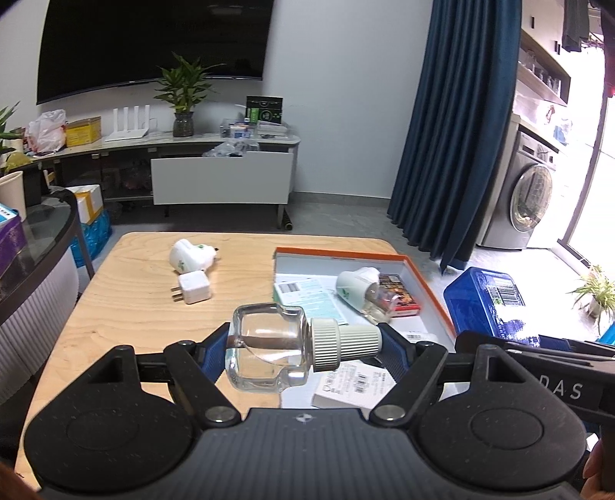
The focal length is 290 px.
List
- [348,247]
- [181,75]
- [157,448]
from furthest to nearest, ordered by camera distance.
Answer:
[181,75] → [348,247] → [157,448]

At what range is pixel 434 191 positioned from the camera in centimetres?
132.2

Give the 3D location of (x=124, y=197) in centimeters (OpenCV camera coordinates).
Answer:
(-87.2, -31.2, 115.5)

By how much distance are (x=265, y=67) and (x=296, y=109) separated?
297 millimetres

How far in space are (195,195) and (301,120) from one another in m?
0.760

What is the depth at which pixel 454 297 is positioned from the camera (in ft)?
0.570

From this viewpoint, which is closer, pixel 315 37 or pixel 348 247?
pixel 348 247

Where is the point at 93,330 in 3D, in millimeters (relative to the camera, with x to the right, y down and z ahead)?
(-286, 91, 301)

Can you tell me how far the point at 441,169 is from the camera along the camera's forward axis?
4.124ft

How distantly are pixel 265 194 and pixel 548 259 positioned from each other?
2.244 metres

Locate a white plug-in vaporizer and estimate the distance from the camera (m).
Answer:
[190, 259], 0.403 m

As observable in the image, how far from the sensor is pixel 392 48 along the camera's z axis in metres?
1.242

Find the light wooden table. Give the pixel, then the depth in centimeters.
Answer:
(127,307), 34.8 centimeters

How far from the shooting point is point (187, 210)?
1.461 meters

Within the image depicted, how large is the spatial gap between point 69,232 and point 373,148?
1625 mm

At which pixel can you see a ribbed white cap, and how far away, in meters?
(326,345), 0.124 meters

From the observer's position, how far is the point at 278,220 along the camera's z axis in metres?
1.408

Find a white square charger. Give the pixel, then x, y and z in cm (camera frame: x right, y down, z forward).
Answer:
(193, 290), at (-15.4, 3.8, 37.3)

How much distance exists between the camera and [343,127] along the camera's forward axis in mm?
1520

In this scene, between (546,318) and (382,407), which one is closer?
(382,407)

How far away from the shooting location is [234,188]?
1.153m
